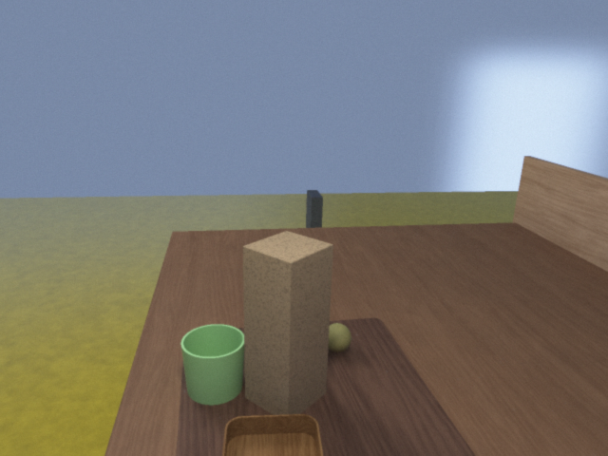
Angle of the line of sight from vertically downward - 72°
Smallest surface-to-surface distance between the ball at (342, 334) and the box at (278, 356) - 73 mm
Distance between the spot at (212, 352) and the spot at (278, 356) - 145 mm
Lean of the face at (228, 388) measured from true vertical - 4°
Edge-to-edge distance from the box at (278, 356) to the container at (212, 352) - 7 mm
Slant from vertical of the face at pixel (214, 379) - 3°
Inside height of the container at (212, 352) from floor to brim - 67 mm
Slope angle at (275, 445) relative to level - 0°
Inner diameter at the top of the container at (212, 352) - 75 mm
